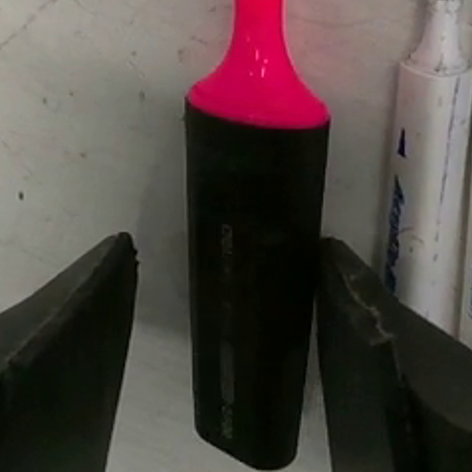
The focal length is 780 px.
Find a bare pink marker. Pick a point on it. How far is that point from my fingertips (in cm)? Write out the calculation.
Where the fingertips would meet: at (223, 258), depth ≈ 14.9 cm
Bare pink marker: at (256, 221), depth ≈ 13.4 cm
Ahead = object depth − fingertip depth = 13.4 − 14.9 = -1.5 cm
Right of the fingertips ≈ 0.6 cm
Down from the fingertips ≈ -0.8 cm
Total distance = √(ahead² + right² + down²) = √((-1.5)² + 0.6² + (-0.8)²) = 1.8 cm
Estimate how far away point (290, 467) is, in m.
0.172
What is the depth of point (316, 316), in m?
0.154
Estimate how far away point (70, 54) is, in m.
0.149
